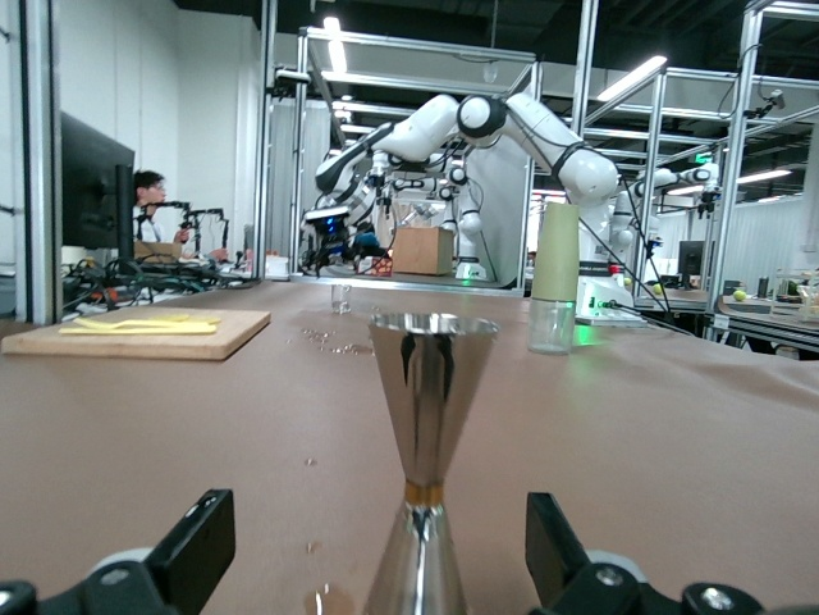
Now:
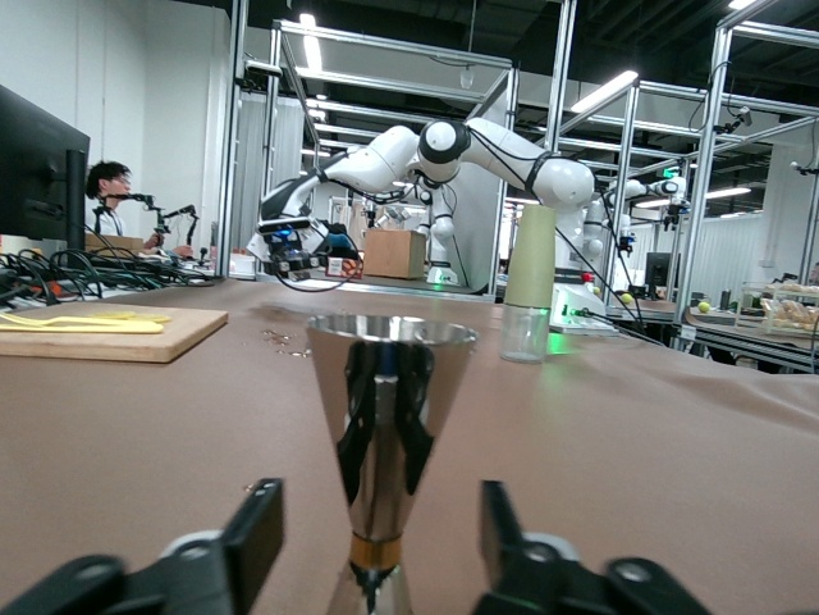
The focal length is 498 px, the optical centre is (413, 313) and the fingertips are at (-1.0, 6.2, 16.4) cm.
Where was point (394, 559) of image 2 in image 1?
[438, 501]
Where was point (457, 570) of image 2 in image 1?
[490, 526]
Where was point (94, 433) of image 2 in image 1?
[172, 420]
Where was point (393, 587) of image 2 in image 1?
[438, 524]
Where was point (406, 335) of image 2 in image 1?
[443, 328]
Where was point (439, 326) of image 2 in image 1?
[468, 320]
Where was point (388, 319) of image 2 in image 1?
[428, 316]
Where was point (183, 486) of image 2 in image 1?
[253, 462]
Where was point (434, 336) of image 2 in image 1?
[465, 329]
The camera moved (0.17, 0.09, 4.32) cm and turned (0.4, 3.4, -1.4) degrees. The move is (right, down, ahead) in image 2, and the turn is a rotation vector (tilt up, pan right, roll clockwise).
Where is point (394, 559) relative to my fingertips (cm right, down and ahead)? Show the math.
In image 1: (438, 501)
Lens distortion: small
Without the rotation = (438, 501) rotated by (-0.4, -3.4, 1.4) degrees = (404, 505)
Parallax in y = 505 - 559 = -54 px
Pixels from centre = 505 - 313 = 192 px
Depth = (focal length * move down - pixels from centre * move ahead) / parallax = (498 * 0.09 - 192 * 4.32) / (-54) = (44.82 - 829.44) / (-54) = -784.62 / (-54) = 14.5 cm
Right of the camera = (x - centre x) * depth / focal length = (394 - 413) * 14.5 / 498 = -0.6 cm
Down from the camera = (y - centre y) * depth / focal length = (559 - 313) * 14.5 / 498 = 7.2 cm
From the fingertips = (right, down, depth) - fingertips = (-0.6, 7.2, 14.5) - (-1.0, 6.2, 16.4) = (0.4, 1.0, -1.9) cm
Between the fingers? yes
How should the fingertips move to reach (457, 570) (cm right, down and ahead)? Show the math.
In image 1: (490, 526)
Lens distortion: small
Without the rotation = (490, 526) rotated by (-0.4, -3.4, 1.4) degrees = (455, 530)
Parallax in y = 530 - 570 = -40 px
Pixels from centre = 530 - 313 = 217 px
Depth = (focal length * move down - pixels from centre * move ahead) / parallax = (498 * 0.09 - 217 * 4.32) / (-40) = (44.82 - 937.44) / (-40) = -892.62 / (-40) = 22.3 cm
Right of the camera = (x - centre x) * depth / focal length = (457 - 413) * 22.3 / 498 = 2.0 cm
Down from the camera = (y - centre y) * depth / focal length = (570 - 313) * 22.3 / 498 = 11.5 cm
From the fingertips = (right, down, depth) - fingertips = (2.0, 11.5, 22.3) - (-1.0, 6.2, 16.4) = (3.0, 5.3, 5.9) cm
Between the fingers? no
